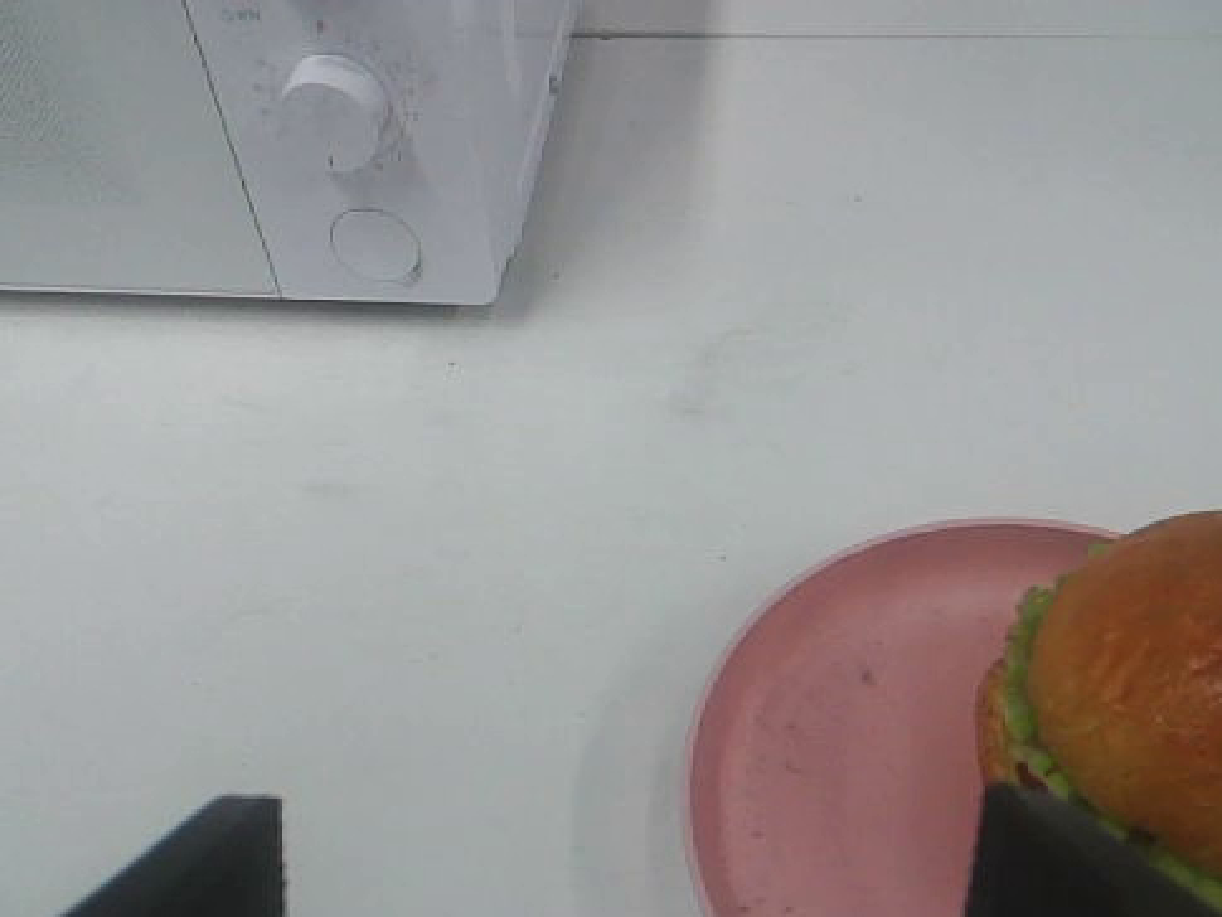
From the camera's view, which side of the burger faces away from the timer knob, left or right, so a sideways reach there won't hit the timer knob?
Right
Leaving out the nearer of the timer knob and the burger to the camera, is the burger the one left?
No
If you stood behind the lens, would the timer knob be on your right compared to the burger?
No
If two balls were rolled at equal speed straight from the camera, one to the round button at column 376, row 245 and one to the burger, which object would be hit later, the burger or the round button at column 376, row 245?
The round button
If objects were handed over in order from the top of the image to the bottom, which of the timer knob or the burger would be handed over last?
The burger
